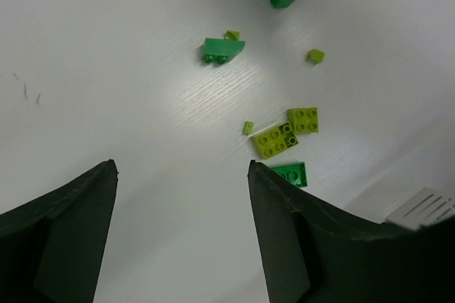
how far forward must the claw go to be level with the big green lego located at (x=302, y=119)
I need it in inches.
Roughly 7.1 inches
Does the big green lego located at (x=302, y=119) lie on the left-hand or right-hand side of the gripper?
Right
